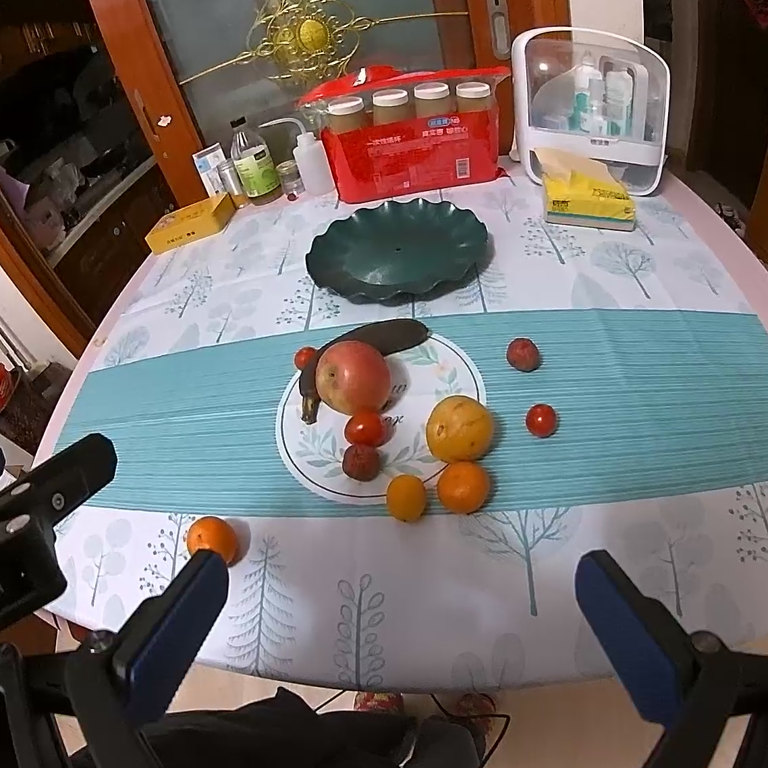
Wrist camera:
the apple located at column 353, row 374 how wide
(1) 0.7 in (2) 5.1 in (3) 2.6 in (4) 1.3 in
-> 3
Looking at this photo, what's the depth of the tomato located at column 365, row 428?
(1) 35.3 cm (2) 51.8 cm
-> 1
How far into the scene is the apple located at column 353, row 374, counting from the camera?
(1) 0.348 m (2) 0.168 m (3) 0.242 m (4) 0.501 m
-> 1
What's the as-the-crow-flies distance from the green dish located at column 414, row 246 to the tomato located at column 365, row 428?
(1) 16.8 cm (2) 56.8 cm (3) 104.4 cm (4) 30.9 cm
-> 4
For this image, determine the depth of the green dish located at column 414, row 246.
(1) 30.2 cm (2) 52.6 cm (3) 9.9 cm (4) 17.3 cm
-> 2
